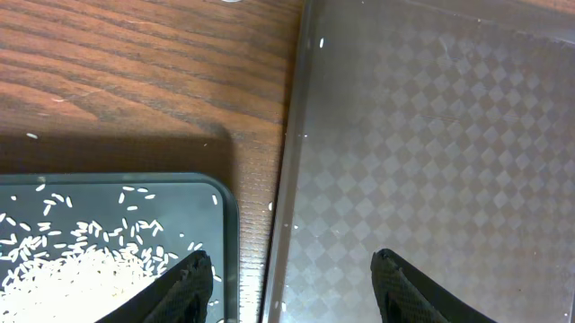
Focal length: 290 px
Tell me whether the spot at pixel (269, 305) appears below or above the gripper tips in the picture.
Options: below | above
below
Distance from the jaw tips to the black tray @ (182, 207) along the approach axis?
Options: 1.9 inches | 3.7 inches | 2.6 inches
3.7 inches
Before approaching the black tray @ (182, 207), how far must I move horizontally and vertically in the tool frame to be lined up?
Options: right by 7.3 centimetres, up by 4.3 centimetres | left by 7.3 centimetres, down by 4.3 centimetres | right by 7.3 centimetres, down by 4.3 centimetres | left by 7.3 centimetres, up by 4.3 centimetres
left by 7.3 centimetres, down by 4.3 centimetres
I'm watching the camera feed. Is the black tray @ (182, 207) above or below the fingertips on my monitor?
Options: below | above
above
